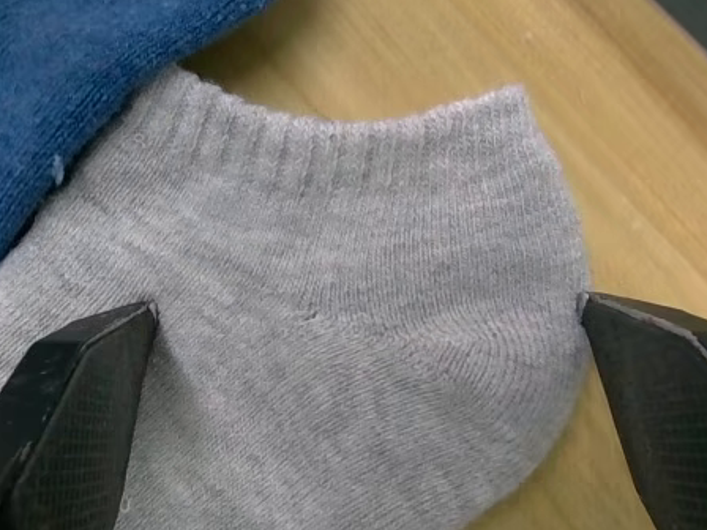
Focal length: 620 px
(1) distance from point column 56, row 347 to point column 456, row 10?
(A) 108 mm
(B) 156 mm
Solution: (A) 108 mm
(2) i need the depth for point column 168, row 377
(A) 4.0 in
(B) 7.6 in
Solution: (A) 4.0 in
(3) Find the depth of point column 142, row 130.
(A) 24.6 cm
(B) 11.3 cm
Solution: (B) 11.3 cm
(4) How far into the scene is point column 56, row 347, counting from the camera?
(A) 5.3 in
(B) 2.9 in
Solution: (B) 2.9 in
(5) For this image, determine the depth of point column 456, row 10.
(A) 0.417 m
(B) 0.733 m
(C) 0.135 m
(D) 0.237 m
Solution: (C) 0.135 m
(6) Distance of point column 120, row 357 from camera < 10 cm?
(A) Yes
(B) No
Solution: (A) Yes
